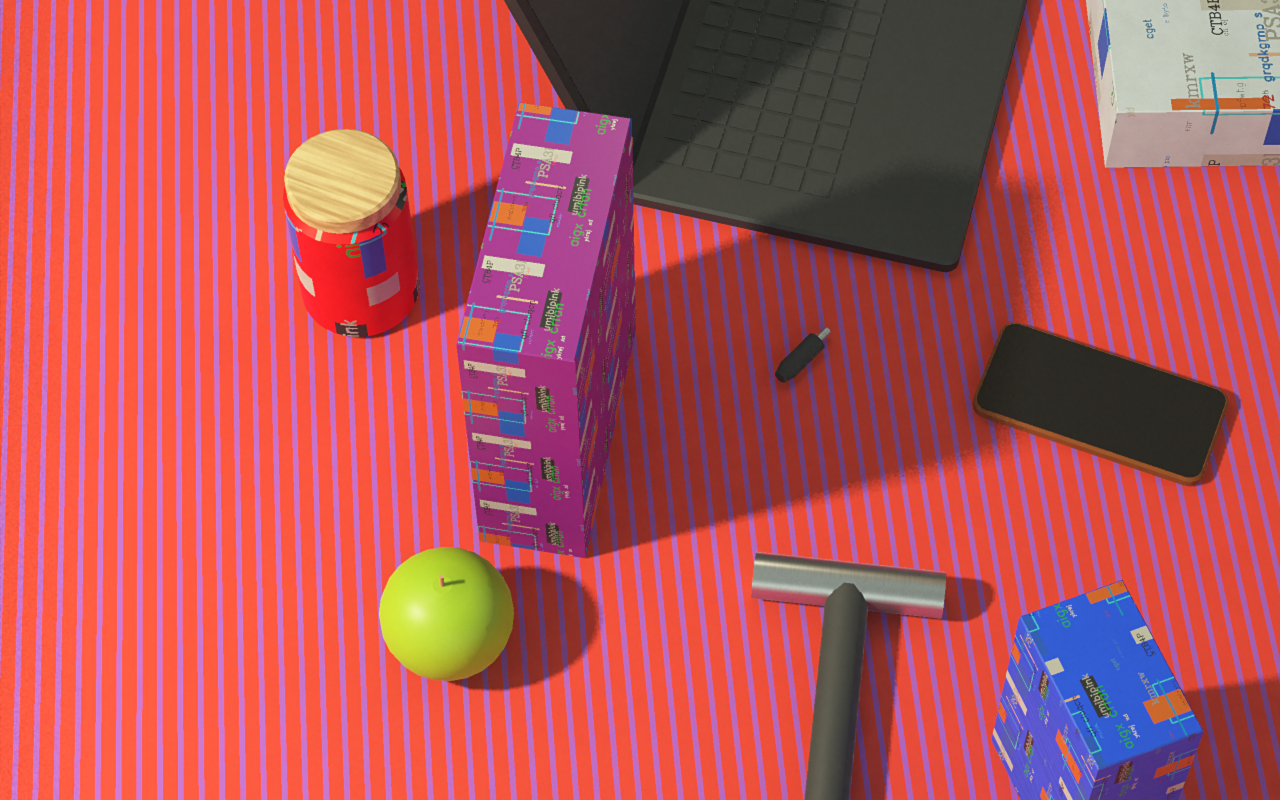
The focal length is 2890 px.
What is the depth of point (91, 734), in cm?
164.0
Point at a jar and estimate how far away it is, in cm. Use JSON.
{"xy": [351, 232], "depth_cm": 168.3}
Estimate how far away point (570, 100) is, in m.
1.749
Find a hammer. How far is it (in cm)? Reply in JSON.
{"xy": [842, 643], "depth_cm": 163.7}
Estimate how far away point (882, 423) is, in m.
1.742
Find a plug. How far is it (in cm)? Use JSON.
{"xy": [801, 355], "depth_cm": 175.3}
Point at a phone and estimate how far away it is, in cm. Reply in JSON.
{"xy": [1101, 403], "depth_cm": 173.8}
